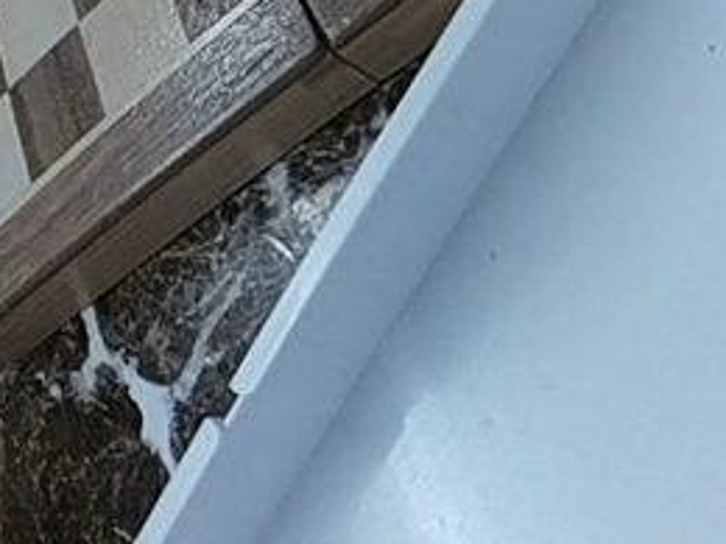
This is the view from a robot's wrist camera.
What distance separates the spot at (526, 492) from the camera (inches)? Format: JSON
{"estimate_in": 7.3}

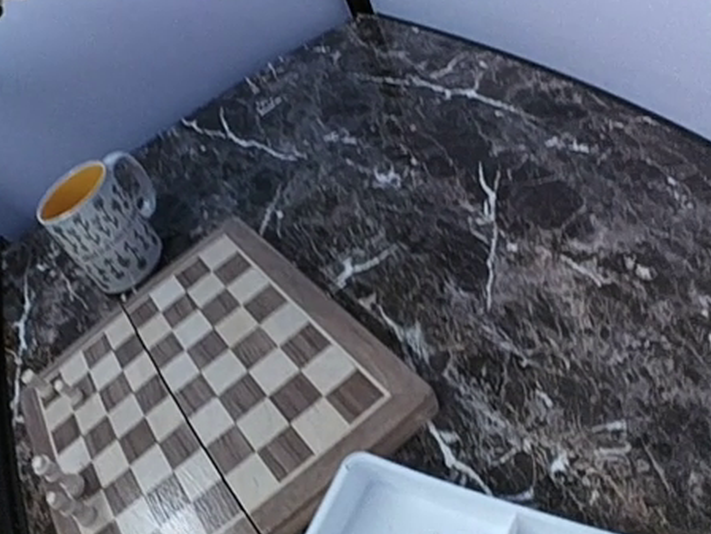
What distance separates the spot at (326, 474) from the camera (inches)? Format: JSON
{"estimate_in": 12.6}

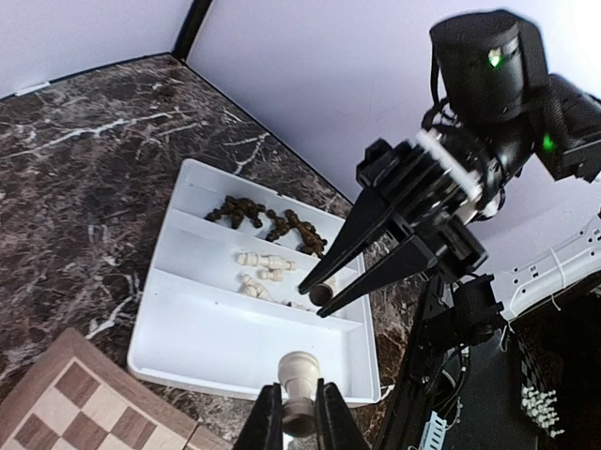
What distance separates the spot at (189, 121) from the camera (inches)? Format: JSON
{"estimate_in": 19.7}

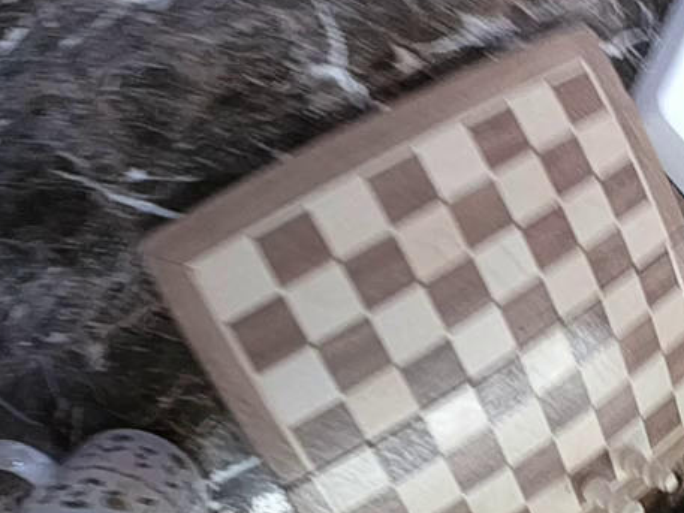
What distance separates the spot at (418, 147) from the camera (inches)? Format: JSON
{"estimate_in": 9.9}

